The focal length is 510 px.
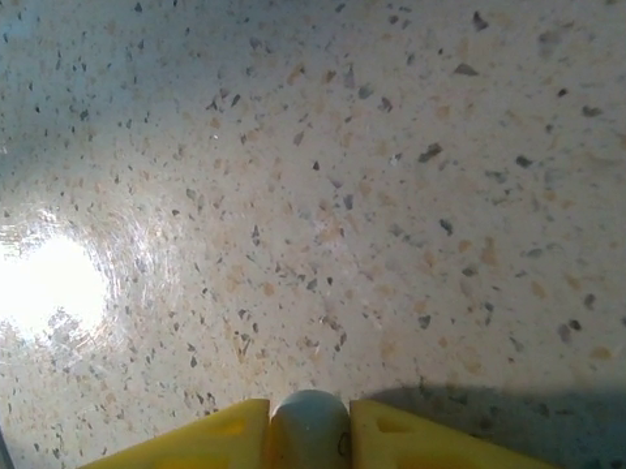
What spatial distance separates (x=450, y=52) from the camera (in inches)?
3.32

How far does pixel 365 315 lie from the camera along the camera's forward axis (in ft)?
0.315

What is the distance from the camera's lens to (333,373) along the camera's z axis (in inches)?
3.98

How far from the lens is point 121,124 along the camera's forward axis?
0.438ft

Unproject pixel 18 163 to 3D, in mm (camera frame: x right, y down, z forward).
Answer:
(-97, -23, 165)

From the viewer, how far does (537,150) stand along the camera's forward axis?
3.06 inches

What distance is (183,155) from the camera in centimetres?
12.1

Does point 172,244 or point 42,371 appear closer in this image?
point 172,244

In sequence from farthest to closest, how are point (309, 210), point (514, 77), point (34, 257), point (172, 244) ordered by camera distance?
point (34, 257)
point (172, 244)
point (309, 210)
point (514, 77)

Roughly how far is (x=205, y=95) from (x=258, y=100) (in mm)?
16

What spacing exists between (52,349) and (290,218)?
0.342ft

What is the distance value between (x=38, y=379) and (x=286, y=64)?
135 mm

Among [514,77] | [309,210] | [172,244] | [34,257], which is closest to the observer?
[514,77]

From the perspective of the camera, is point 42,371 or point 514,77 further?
point 42,371

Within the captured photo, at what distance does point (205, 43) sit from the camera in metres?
0.115

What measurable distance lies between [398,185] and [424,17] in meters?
0.029

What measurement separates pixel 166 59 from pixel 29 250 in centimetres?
8.6

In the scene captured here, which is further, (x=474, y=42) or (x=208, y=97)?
(x=208, y=97)

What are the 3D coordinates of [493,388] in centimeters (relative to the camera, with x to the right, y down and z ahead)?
(3.0, 2.5, 8.4)

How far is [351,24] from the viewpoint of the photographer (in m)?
0.094

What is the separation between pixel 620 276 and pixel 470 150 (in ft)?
0.095

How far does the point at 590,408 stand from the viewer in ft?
0.249

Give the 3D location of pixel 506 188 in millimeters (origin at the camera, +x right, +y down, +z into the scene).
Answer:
(30, -7, 81)
